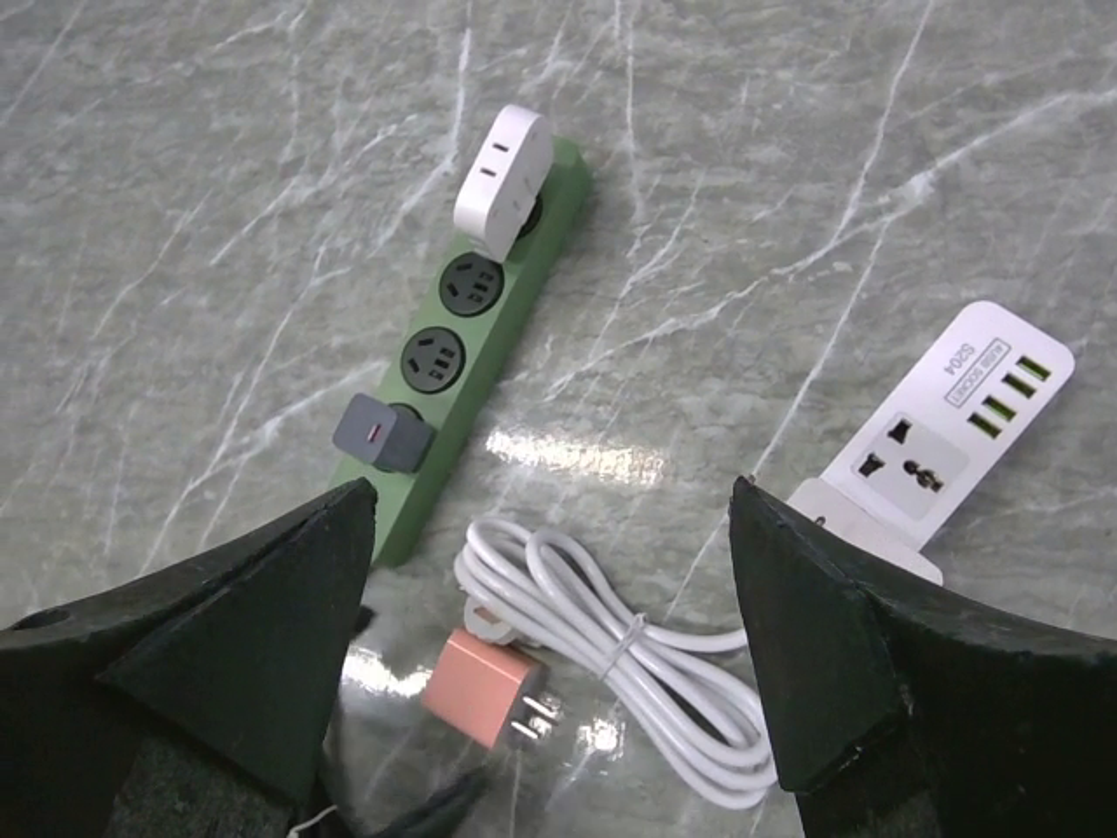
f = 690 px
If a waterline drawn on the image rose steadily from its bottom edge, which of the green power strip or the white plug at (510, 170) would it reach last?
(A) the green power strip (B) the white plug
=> (B) the white plug
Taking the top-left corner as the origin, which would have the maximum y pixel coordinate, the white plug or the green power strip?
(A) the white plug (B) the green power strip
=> (B) the green power strip
